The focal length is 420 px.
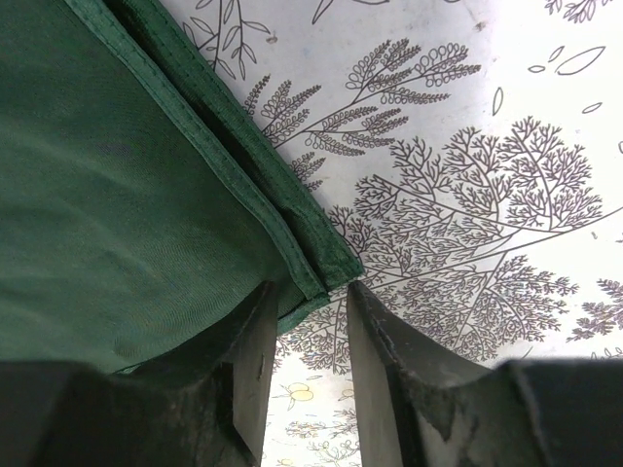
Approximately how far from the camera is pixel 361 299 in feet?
0.396

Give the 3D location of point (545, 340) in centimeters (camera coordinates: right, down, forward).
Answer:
(9.5, 4.3, 16.8)

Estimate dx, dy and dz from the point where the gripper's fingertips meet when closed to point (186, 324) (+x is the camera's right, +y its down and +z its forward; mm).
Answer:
(-51, 17, 24)

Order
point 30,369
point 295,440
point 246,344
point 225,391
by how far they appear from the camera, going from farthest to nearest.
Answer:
1. point 295,440
2. point 246,344
3. point 225,391
4. point 30,369

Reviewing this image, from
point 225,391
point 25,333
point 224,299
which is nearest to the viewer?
point 225,391

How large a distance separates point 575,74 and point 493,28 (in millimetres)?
26

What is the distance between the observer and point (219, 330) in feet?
0.319

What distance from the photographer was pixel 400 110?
11.8 cm

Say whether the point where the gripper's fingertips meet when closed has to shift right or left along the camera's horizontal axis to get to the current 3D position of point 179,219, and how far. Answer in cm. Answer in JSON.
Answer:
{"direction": "left", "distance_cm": 4.4}

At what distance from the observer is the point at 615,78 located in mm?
109

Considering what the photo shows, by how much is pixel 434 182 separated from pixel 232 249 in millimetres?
72

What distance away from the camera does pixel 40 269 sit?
162 mm

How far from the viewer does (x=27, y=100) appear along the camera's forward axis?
121 mm

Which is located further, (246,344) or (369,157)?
(369,157)

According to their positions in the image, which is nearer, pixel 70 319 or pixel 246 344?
pixel 246 344

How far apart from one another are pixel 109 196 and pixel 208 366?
88 mm

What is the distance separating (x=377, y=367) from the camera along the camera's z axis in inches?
3.16

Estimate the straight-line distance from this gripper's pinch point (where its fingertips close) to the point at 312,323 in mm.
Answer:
28

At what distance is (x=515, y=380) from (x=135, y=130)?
12.2 centimetres

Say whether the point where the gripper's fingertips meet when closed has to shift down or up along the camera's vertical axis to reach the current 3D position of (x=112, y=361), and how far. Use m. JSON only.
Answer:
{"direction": "down", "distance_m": 0.038}

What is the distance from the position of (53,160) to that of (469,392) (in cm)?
13.8

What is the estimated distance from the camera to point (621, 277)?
0.482 ft

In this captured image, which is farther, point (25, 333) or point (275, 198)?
point (25, 333)

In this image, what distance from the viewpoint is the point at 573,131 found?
118 millimetres

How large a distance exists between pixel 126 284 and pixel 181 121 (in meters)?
0.076

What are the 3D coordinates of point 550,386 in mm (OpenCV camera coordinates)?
(19, 12, 32)

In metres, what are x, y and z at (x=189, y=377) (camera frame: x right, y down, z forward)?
(-0.020, 0.023, 0.068)
